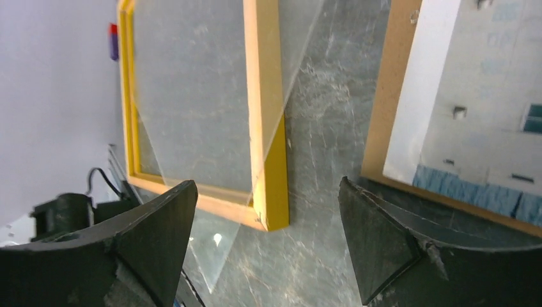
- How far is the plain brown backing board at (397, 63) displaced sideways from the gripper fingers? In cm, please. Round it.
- 6 centimetres right.
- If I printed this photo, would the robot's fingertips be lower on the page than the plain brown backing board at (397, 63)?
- Yes.
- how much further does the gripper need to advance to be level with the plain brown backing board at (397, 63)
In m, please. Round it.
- 0.03 metres.
